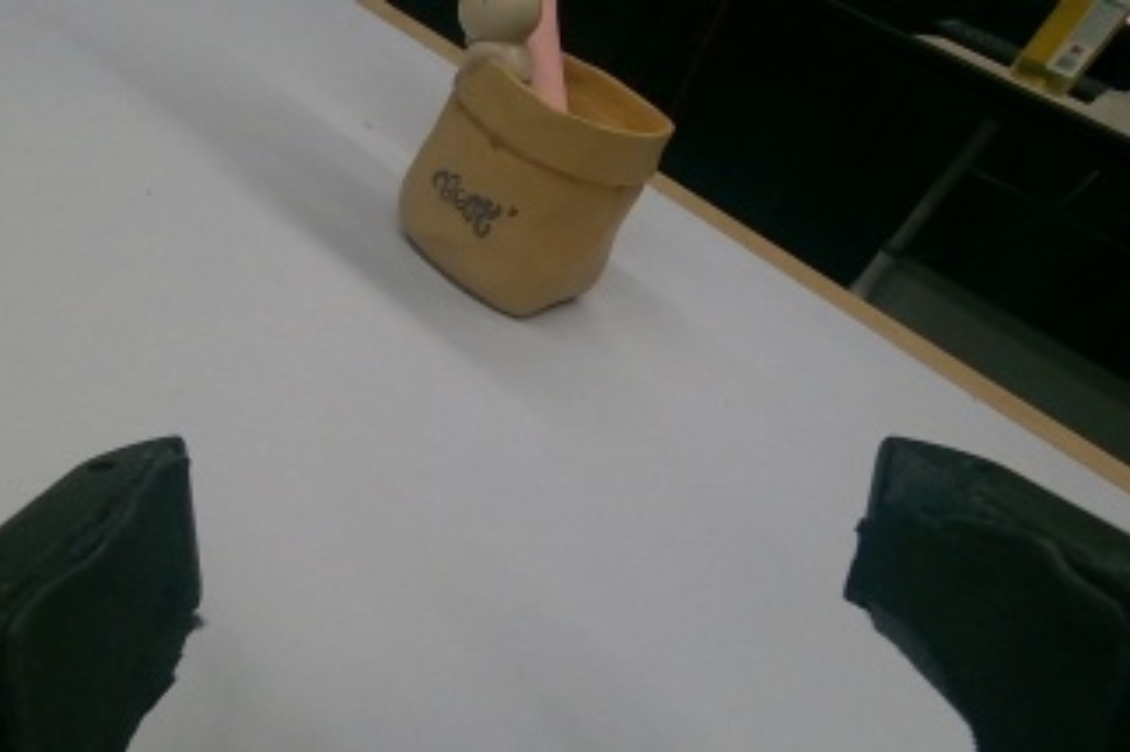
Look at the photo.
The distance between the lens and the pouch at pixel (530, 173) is 25.5 cm.
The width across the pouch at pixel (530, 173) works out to 7.5 cm.
